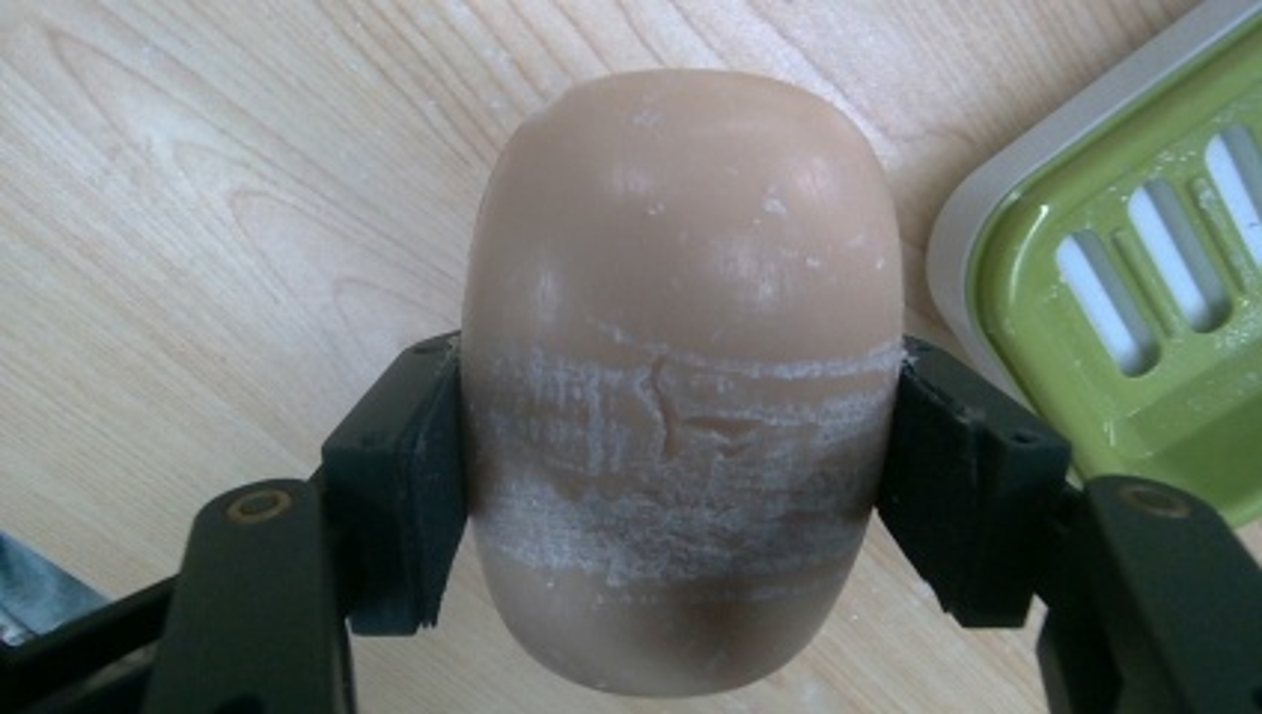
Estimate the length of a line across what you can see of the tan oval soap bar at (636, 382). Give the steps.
True span ≈ 5.4 cm
Edge pixels: (462, 382), (897, 382)
Span in the image = 897 − 462 = 435 px
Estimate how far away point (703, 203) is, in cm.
6.7
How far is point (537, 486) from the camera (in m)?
0.077
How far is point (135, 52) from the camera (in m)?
0.139
